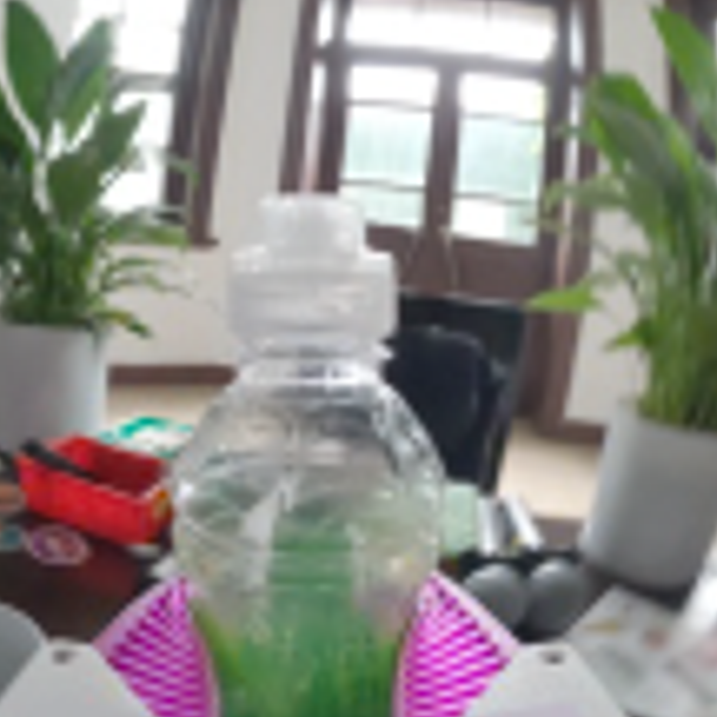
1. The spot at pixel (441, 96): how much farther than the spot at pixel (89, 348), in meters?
2.72 m
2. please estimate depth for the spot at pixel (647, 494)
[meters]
0.48 m
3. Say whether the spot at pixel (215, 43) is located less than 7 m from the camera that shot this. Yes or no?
yes
